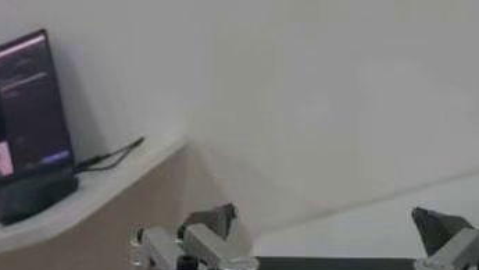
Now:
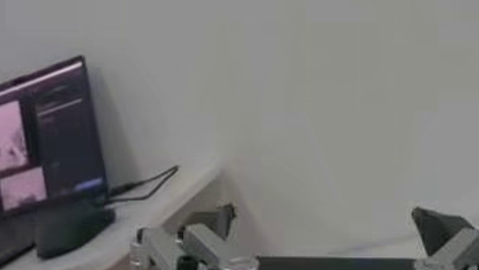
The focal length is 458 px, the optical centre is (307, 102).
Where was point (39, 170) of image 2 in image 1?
[4, 145]
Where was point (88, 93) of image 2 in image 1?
[52, 67]
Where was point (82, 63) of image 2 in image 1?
[45, 36]
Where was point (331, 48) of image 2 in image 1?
[292, 17]
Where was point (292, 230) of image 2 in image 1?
[258, 197]
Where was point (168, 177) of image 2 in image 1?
[134, 147]
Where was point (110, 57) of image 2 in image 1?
[73, 31]
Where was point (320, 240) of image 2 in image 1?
[285, 206]
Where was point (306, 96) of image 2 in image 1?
[269, 66]
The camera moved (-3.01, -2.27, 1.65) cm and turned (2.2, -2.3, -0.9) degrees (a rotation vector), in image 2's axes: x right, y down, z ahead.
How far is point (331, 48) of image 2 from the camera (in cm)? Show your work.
In image 1: (292, 17)
Lens distortion: small
Without the rotation = (292, 17) rotated by (-2.2, 2.3, 0.9) degrees = (312, 35)
Shift in x = 312 - 331 = -19 px
Pixels from centre = 312 - 307 = 5 px
Depth = (focal length * move right - pixels from centre * move ahead) / shift = (458 * (-3.01) - 5 * 1.65) / (-19) = (-1378.58 - 8.25) / (-19) = -1386.83 / (-19) = 73.0 cm
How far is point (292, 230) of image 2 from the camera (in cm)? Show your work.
In image 1: (258, 197)
Lens distortion: small
Without the rotation = (258, 197) rotated by (-2.2, 2.3, 0.9) degrees = (275, 214)
Shift in x = 275 - 292 = -17 px
Pixels from centre = 275 - 307 = -32 px
Depth = (focal length * move right - pixels from centre * move ahead) / shift = (458 * (-3.01) - (-32) * 1.65) / (-17) = (-1378.58 - (-52.8)) / (-17) = -1325.78 / (-17) = 78.0 cm
